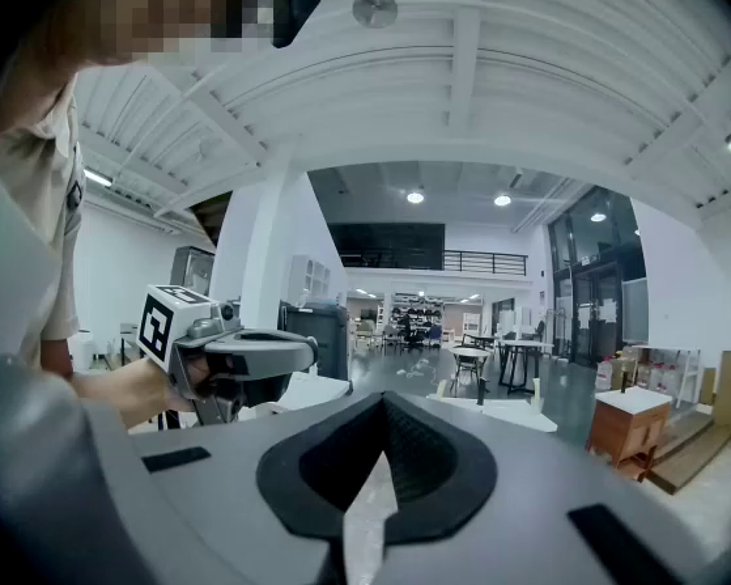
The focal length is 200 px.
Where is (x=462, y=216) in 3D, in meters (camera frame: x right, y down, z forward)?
(3.572, -2.873, 6.604)

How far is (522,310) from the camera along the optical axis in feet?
19.031

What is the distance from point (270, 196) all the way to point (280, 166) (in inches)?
13.04

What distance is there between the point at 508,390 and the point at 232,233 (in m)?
4.198

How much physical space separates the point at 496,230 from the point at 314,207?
21.657 ft

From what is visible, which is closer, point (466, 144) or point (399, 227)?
point (466, 144)

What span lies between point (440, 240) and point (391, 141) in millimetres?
6219

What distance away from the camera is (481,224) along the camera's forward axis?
257.31 inches

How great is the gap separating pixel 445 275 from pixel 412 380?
449.0 centimetres

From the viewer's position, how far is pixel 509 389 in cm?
223.3

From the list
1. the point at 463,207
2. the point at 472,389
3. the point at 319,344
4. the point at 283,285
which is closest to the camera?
the point at 319,344

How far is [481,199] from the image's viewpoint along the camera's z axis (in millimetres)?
6398

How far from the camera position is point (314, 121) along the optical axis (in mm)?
1447

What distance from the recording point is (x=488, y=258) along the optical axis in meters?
6.423

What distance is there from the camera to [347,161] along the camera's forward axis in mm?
1645

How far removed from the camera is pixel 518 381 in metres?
2.715

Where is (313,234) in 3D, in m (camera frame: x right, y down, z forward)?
(-1.048, -1.140, 3.831)

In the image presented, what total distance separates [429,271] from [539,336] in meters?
4.423

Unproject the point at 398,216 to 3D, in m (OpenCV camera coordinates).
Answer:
(1.220, -2.920, 7.233)

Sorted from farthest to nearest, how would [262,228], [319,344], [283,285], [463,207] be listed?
[463,207]
[283,285]
[319,344]
[262,228]

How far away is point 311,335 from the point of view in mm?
1784

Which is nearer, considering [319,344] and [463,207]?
[319,344]

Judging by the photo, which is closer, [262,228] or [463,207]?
[262,228]
